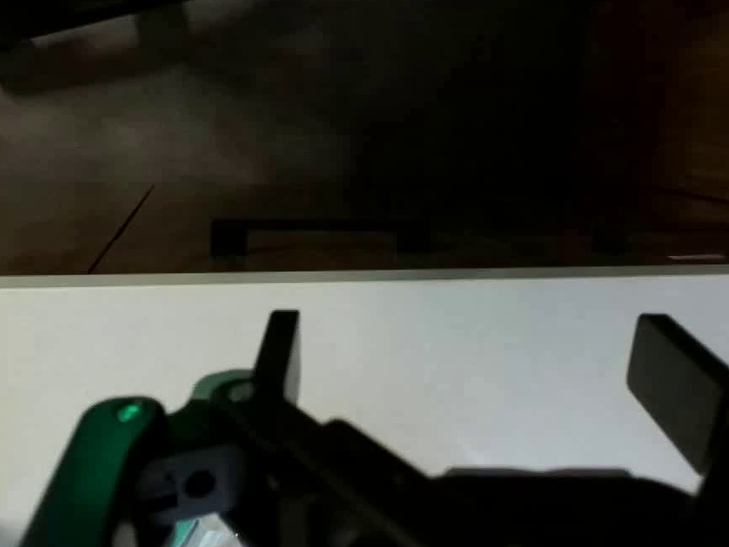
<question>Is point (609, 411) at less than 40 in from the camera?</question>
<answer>yes</answer>
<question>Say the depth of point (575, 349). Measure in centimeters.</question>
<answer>About 55.7 cm from the camera.</answer>
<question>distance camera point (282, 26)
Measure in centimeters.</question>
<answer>Maybe 123.5 cm.</answer>
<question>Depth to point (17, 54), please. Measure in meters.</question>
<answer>Its depth is about 1.126 m.</answer>
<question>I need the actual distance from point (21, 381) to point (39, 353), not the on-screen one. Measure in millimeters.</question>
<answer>About 26 mm.</answer>
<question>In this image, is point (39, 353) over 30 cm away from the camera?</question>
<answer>yes</answer>
